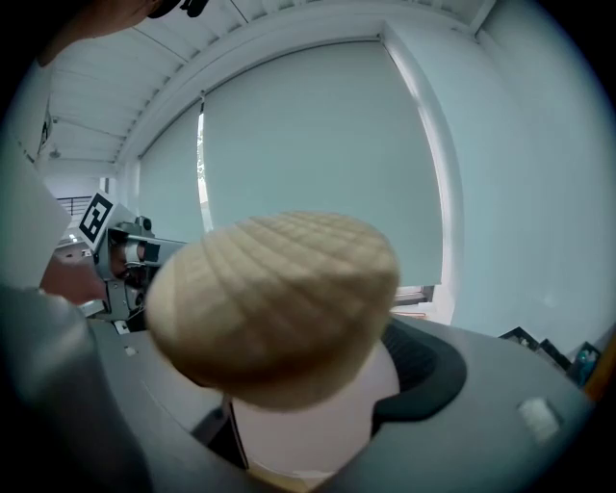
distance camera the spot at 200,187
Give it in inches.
The distance between the lens and the spot at 200,187 is 43.1in.

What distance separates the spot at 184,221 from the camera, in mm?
Seen from the camera, the spot at 184,221 lies at a depth of 1204mm.

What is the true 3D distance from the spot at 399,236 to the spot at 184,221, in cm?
The direct distance between the spot at 399,236 and the spot at 184,221 works out to 185.1cm.

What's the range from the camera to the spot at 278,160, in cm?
The spot at 278,160 appears at a camera distance of 86.8cm.

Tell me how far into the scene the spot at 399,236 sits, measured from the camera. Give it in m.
From the viewpoint of this photo, the spot at 399,236 is 0.740m away.

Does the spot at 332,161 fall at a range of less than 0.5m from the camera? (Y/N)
N

